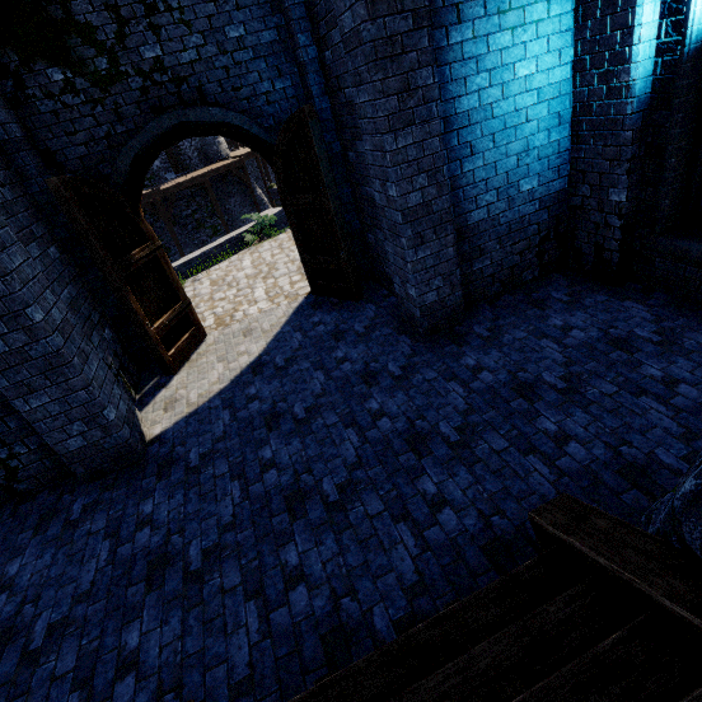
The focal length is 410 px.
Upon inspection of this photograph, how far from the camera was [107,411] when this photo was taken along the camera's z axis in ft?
17.4

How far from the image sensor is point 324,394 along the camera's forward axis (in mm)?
5922

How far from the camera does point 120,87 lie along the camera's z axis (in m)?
6.37

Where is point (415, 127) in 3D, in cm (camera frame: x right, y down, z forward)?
(80, -277, 492)

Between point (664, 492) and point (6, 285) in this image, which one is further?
point (6, 285)

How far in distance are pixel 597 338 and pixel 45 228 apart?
8264 mm

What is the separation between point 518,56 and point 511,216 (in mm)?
2126

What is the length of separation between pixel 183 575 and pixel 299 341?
4112 millimetres

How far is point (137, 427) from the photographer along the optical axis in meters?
5.98

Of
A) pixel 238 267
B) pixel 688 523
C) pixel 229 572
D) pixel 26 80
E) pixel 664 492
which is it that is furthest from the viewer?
pixel 238 267

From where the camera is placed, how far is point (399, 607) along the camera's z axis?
3.38 m

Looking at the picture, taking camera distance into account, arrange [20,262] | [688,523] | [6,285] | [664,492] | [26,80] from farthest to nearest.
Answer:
[26,80], [20,262], [6,285], [664,492], [688,523]

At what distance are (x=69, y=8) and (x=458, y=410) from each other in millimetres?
7866

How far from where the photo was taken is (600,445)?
4.08 m

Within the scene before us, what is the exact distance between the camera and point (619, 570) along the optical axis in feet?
7.62

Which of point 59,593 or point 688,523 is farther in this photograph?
point 59,593

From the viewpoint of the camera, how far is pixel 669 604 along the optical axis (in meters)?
2.02

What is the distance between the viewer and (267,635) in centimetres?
347

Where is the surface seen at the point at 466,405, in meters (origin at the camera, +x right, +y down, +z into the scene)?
(1.43, 0.66, 5.03)

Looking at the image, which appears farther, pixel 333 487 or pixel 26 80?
pixel 26 80

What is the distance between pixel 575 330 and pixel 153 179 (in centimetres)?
2708

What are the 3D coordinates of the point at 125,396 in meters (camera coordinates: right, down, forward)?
(-3.25, 0.64, 5.98)

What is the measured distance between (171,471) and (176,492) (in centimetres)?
44
